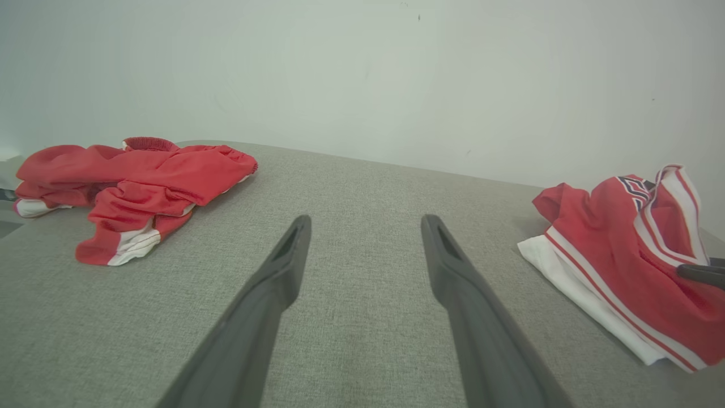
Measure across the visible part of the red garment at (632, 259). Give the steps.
Real size ≈ 15.9 cm
Edges: (610, 179), (657, 350)
Apparent size = √((657 - 610)² + (350 - 179)²) = 177 px
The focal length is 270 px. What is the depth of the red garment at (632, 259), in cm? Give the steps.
Distance from the camera = focal length × real size / apparent size = 270 × 15.9 / 177 = 24.3 cm
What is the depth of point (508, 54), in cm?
54.4
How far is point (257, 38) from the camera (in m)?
0.534
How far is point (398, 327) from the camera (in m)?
0.210
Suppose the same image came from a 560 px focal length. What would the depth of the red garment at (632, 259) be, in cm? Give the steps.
Distance from the camera = focal length × real size / apparent size = 560 × 15.9 / 177 = 50.3 cm
